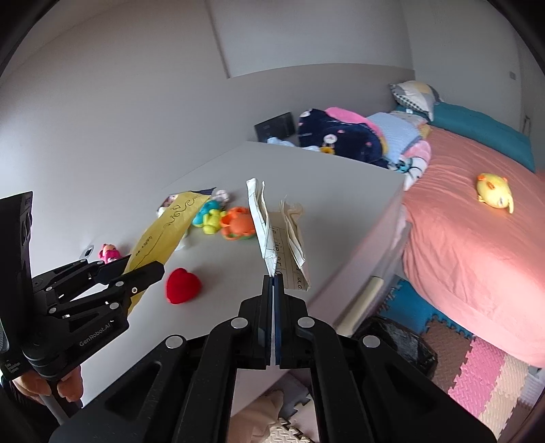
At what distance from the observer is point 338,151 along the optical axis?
562mm

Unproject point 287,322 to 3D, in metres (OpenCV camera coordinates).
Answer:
(0.006, 0.040, 0.084)

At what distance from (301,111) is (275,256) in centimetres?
78.5

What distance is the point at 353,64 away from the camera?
0.805m

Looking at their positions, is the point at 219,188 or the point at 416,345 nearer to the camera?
the point at 219,188

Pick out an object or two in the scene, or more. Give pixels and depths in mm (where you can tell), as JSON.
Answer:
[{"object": "folded lined paper", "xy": [273, 232], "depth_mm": 128}, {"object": "red heart", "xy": [182, 285], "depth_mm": 222}, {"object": "pink bed", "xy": [477, 245]}]

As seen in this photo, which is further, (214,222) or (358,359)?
(214,222)

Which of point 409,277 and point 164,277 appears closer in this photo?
point 164,277

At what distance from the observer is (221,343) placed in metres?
0.066

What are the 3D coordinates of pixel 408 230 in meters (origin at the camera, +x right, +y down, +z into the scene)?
(0.480, 0.003, 0.628)

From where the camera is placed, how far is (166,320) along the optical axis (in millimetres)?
212

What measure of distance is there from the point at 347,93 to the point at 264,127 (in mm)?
590

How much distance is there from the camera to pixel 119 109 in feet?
1.106

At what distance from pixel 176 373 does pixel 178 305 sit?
0.646 feet

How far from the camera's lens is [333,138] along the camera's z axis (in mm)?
575

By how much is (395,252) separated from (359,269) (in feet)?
1.266

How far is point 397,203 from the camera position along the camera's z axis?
0.325 metres

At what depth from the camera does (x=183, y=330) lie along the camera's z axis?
199 mm
